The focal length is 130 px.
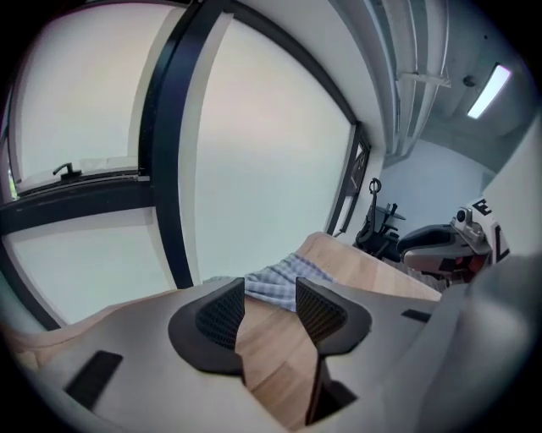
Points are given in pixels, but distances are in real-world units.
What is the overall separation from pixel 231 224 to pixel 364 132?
6.816ft

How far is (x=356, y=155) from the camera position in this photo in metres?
1.324

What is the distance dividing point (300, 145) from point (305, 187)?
340mm

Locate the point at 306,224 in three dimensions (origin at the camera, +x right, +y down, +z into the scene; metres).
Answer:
(0.351, 0.087, 1.271)

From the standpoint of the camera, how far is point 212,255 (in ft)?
2.147

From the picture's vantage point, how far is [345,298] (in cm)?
6.2

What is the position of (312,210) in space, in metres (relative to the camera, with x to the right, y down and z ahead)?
(0.391, -0.058, 1.226)

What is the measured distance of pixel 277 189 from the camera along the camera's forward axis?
0.807 metres

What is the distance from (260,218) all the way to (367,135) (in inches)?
79.16

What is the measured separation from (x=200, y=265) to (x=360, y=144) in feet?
8.148

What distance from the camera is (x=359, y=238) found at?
54.07 inches

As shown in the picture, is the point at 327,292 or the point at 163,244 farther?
the point at 163,244

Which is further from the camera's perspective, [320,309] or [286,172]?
[286,172]

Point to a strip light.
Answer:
(489, 91)

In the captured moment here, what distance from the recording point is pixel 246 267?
894mm

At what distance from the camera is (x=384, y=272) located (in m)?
0.355

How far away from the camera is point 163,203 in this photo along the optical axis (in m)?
0.326

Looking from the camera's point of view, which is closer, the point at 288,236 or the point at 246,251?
the point at 246,251
